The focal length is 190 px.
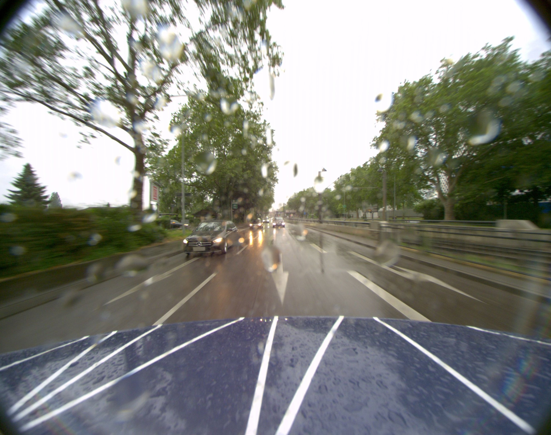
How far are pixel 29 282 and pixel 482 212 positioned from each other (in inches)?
1964

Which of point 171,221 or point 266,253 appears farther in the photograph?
point 171,221

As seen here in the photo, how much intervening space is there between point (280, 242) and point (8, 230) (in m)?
10.9

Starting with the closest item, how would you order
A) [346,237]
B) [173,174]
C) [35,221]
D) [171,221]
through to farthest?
[35,221], [346,237], [171,221], [173,174]

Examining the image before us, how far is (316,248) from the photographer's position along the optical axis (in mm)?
10093

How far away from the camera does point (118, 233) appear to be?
31.5 ft

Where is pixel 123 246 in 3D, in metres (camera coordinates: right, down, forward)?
(-6.97, 1.21, 8.80)

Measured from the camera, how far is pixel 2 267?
5.07 m

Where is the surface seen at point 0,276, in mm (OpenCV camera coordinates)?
(-7401, 1515, 5196)

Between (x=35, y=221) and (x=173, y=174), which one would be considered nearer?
(x=35, y=221)

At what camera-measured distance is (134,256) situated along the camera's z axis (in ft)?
28.6

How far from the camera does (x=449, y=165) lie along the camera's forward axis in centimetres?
2745

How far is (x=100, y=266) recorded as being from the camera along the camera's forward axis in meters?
7.64

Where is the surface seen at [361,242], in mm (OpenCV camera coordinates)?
(4746, 1263, 10851)

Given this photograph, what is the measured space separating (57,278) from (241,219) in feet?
137

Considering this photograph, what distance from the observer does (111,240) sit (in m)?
8.62

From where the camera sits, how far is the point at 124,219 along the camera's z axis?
9.08 meters

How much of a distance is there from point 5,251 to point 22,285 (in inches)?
39.3

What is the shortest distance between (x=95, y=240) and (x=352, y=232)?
1401 cm

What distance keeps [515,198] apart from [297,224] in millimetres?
36286

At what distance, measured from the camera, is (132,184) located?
1108 centimetres

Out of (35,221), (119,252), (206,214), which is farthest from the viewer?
(206,214)
